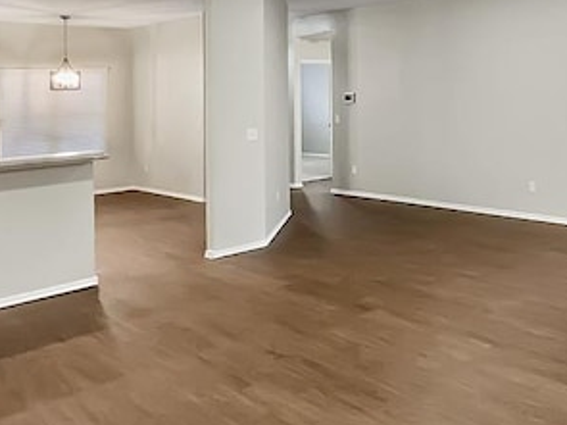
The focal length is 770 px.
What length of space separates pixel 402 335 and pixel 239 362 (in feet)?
3.42

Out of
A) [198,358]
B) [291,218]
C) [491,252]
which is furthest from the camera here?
[291,218]

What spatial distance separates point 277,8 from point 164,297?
170 inches

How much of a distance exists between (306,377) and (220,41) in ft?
13.8

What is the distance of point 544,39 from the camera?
28.3 ft

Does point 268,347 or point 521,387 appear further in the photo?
point 268,347

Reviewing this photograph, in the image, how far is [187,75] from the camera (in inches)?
457

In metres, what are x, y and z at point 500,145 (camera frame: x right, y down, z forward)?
(2.65, -0.83, 9.25)

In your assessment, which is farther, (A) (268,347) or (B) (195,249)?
(B) (195,249)

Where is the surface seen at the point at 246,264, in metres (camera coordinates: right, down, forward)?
(-0.31, 0.47, 6.94)

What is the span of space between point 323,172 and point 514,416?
12101mm

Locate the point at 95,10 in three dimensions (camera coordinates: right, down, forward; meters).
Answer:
(-2.38, -2.58, 10.74)

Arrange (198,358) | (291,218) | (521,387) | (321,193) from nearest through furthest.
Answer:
(521,387) → (198,358) → (291,218) → (321,193)

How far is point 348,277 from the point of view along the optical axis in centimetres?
626

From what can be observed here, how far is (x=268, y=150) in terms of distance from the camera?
7.89 m

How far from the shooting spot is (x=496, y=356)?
418 cm

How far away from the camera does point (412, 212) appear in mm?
9841

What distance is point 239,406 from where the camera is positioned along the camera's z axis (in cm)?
360

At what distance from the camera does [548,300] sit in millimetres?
5333

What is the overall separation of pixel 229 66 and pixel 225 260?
181 cm

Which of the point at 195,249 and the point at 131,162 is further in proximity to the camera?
the point at 131,162

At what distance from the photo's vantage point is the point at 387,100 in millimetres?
10932

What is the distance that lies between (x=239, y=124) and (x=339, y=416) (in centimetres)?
450
